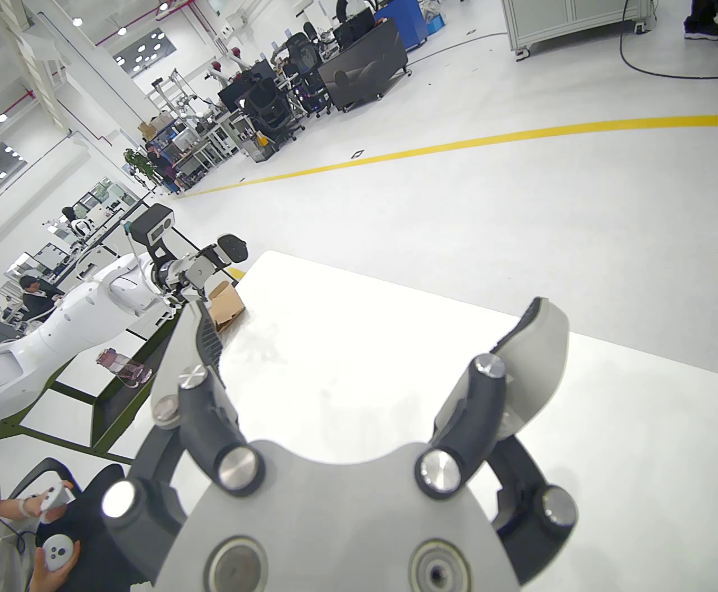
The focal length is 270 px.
Distance of the carton at pixel <228, 306> from the lens?
approximately 0.66 meters
From this vantage point, how far off is the point at <332, 60>?
approximately 2.91 meters
Tell me how far into the scene the point at <101, 73> sits, measured from the camera.
approximately 3.99 meters
Compare the depth of the point at <348, 68> and the point at <446, 356>. Which is farther?
the point at <348, 68>
Please report the distance between the lens and the point at <245, 91>.
approximately 3.33 meters
Which one is farther, camera-wise: the point at <454, 71> or the point at <202, 59>?
the point at <202, 59>
